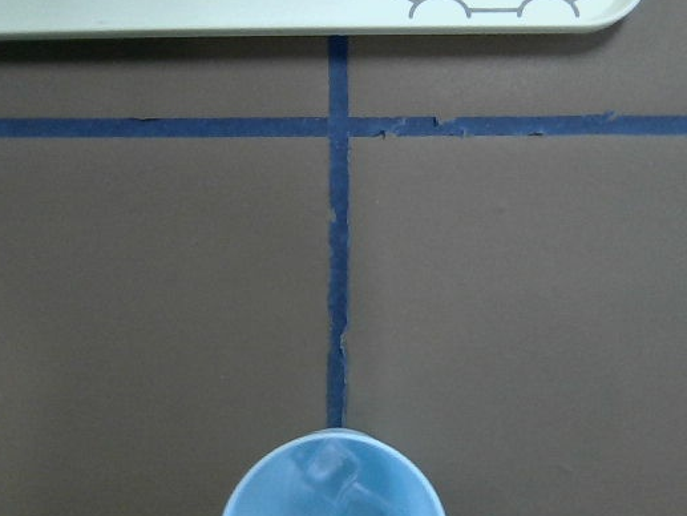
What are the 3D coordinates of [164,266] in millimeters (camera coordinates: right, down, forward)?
(-87, 4, 297)

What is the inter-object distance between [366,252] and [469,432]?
3.88 inches

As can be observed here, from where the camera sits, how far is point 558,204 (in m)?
0.300

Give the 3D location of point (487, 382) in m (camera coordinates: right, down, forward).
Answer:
(0.068, 0.059, 0.290)

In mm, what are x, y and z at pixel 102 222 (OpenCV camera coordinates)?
(-117, -17, 300)

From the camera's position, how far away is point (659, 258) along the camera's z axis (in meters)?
0.297

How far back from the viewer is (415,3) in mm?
311

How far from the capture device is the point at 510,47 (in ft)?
1.018

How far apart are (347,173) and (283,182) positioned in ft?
0.104

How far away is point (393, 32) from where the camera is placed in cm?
30.5

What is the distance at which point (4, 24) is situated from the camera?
308mm

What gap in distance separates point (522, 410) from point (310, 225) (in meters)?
0.134

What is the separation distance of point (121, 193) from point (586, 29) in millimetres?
242

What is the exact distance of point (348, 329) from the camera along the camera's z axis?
293 mm

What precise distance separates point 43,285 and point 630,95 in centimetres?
30.3

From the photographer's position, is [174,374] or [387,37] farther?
[387,37]

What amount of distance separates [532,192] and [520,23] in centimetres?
8.3

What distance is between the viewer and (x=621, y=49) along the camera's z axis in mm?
310

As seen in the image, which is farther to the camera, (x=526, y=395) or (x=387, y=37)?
(x=387, y=37)

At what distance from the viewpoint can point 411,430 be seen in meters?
0.288
